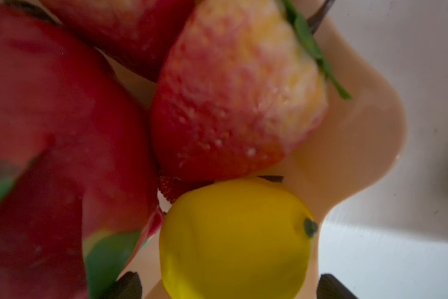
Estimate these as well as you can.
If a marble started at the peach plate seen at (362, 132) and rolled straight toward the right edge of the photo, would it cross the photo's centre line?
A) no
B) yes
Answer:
A
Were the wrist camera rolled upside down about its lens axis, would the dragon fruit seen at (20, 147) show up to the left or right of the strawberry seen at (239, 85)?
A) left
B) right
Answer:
B
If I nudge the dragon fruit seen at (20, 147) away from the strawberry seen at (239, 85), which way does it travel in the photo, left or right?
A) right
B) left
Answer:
B
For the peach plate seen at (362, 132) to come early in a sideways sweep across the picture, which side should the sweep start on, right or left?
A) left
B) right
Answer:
B
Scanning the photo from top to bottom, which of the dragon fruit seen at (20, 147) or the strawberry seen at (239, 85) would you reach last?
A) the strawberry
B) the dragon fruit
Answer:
B
